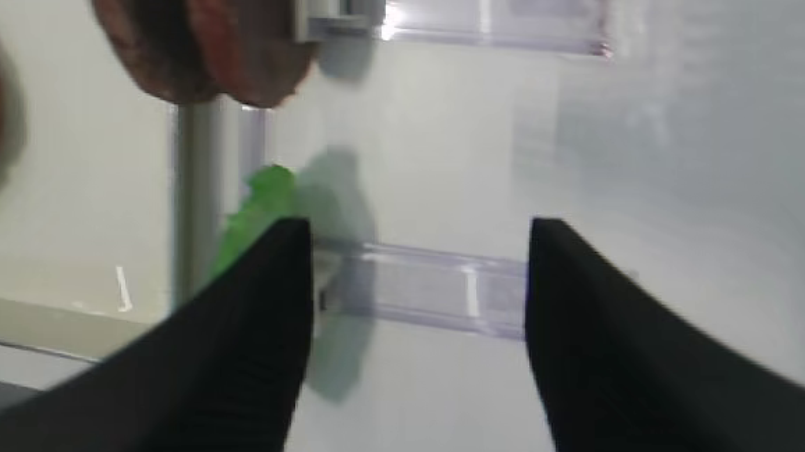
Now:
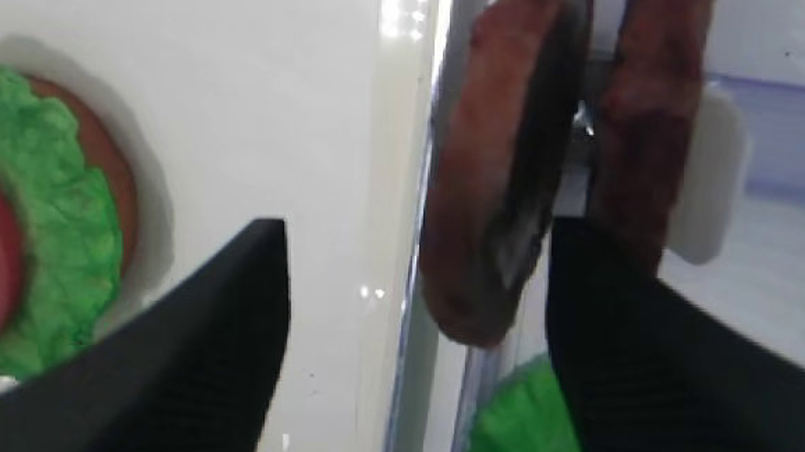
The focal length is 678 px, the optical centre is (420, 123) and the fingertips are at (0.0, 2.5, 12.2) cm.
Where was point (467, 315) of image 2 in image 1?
[126, 48]
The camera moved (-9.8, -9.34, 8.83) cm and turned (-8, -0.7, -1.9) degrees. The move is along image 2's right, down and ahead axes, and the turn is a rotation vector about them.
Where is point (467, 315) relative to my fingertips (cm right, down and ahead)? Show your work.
Match in image 1: (126, 48)
Lens distortion: small
Corrected for the turn = (126, 48) rotated by (8, 0.7, 1.9) degrees = (132, -59)
Disparity in y = -59 - 315 = -374 px
Pixels from centre = -59 - 123 = -182 px
Depth = (focal length * move down - pixels from centre * move ahead) / disparity = (678 * (-9.34) - (-182) * 8.83) / (-374) = (-6332.52 - (-1607.06)) / (-374) = -4725.46 / (-374) = 12.6 cm
Right of the camera = (x - centre x) * depth / focal length = (467 - 420) * 12.6 / 678 = 0.9 cm
Down from the camera = (y - centre y) * depth / focal length = (315 - 123) * 12.6 / 678 = 3.6 cm
From the fingertips = (right, down, depth) - fingertips = (0.9, 3.6, 12.6) - (0.0, 2.5, 12.2) = (0.9, 1.1, 0.4) cm
Between the fingers? maybe
